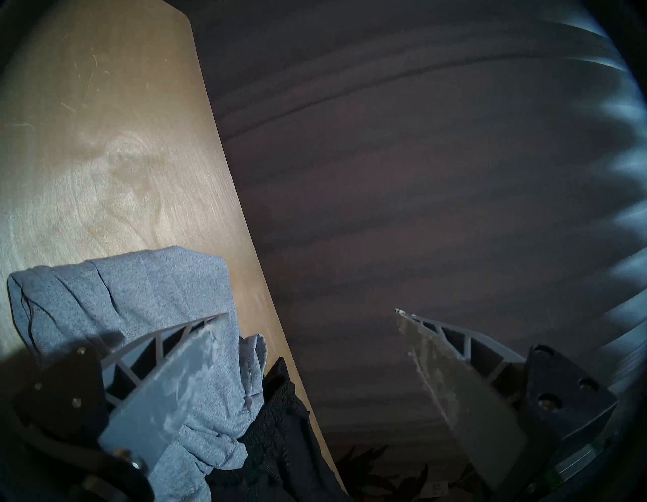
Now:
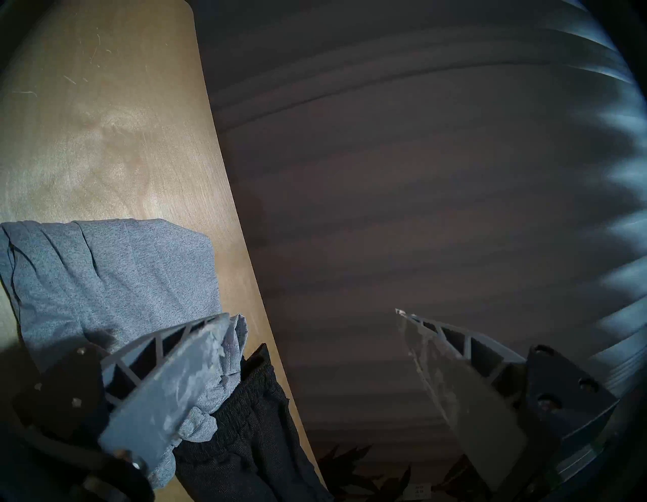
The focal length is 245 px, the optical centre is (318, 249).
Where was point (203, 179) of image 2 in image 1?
[213, 198]
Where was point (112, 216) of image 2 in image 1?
[126, 249]
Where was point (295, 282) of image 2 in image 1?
[305, 287]
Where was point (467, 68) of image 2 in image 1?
[468, 64]
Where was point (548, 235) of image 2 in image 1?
[557, 229]
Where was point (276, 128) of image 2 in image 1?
[279, 135]
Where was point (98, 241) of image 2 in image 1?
[116, 279]
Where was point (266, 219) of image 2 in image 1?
[273, 226]
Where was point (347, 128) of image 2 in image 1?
[350, 132]
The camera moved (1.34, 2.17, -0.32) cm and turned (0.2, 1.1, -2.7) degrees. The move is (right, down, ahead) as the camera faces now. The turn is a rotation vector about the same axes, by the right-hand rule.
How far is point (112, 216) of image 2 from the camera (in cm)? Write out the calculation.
In image 1: (126, 249)
Lens distortion: too large to triangulate
Depth ~ 20.3 cm
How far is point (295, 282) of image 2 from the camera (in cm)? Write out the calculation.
In image 1: (305, 287)
Lens distortion: small
Corrected for the turn = (305, 287) rotated by (-0.2, -1.1, 2.7) degrees = (298, 287)
Shift in y = 287 - 282 = 5 px, too small to triangulate
Depth ~ 99.8 cm
